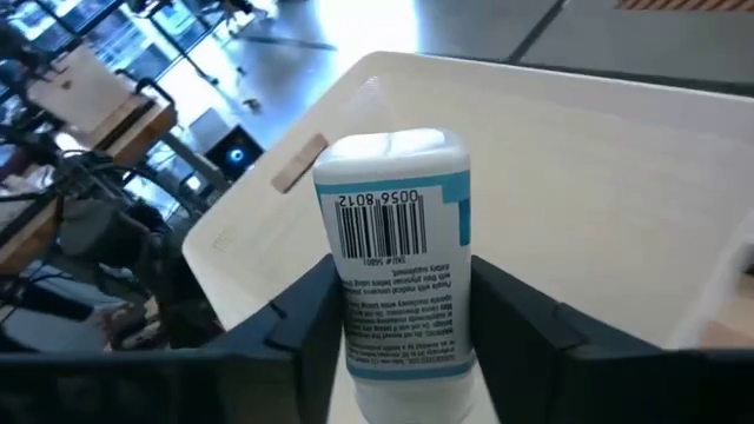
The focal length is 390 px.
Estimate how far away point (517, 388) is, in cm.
7.5
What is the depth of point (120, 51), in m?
3.10
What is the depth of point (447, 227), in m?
0.09
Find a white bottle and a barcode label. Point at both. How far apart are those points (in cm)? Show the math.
White bottle: pixel (391, 177), depth ≈ 8.3 cm
Barcode label: pixel (381, 229), depth ≈ 8.7 cm
Offset across the image ≈ 1.2 cm
Depth offset = 8.7 - 8.3 = 0.4 cm
Total distance = √(offset across the image² + depth offset²) = √(1.2² + 0.4²) = 1.3 cm
